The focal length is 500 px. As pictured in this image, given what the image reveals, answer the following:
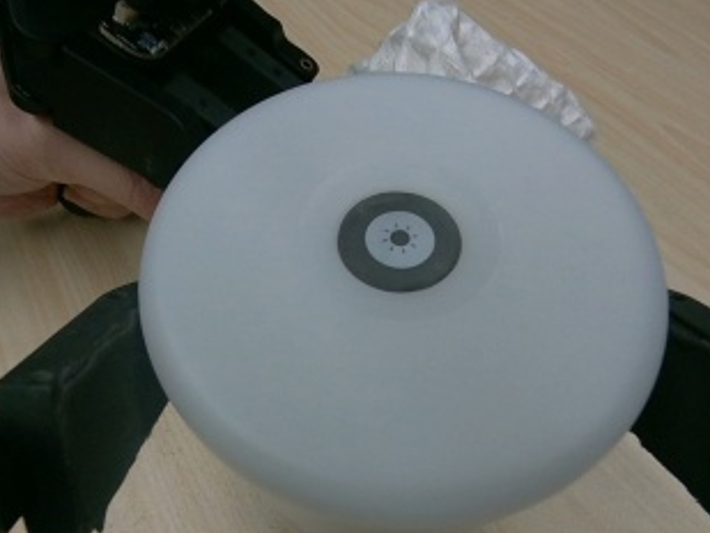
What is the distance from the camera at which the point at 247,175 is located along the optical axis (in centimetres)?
7.6

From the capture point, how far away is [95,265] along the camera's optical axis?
0.715 feet

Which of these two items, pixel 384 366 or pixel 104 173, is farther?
pixel 104 173

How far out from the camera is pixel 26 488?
0.194 feet

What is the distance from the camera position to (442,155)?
0.078 meters

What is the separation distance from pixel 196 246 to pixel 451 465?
4.4 cm

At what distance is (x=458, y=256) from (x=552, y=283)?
0.013 metres

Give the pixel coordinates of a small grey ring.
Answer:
[400,242]

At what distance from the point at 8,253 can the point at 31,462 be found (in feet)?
0.668

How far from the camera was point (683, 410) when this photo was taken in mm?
73

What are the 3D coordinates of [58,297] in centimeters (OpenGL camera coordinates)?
(-12.7, -1.3, -21.0)

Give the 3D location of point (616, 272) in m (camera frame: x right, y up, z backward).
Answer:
(0.035, -0.001, -0.067)

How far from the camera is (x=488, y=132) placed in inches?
3.17

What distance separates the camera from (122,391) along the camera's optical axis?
0.229 ft

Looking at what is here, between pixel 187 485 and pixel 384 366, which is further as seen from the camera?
pixel 187 485

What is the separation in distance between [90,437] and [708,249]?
250 millimetres

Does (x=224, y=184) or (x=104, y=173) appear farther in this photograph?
(x=104, y=173)

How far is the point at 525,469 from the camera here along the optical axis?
0.054m
